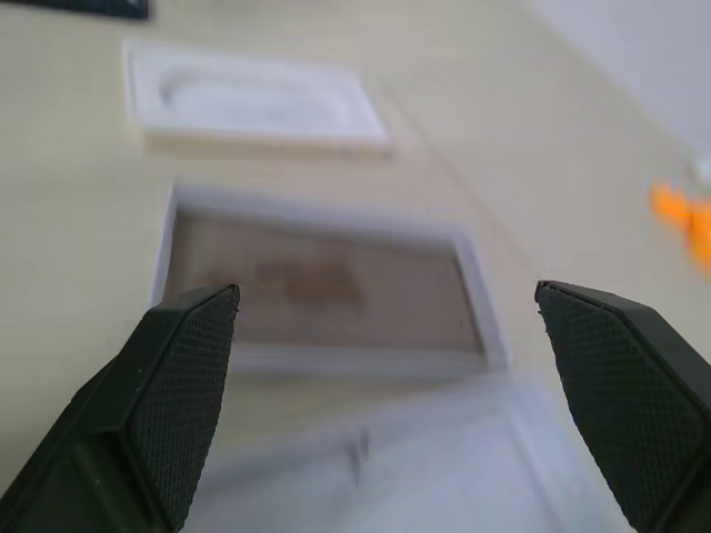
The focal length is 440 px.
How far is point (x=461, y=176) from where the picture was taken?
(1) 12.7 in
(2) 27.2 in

1

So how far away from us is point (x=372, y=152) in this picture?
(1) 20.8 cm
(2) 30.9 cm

2

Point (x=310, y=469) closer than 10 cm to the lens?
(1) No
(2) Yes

1

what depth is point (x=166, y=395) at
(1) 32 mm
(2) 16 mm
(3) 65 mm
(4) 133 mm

3

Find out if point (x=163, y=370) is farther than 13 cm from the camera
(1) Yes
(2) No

2

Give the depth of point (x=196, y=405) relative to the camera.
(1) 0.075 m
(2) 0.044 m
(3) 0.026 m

1

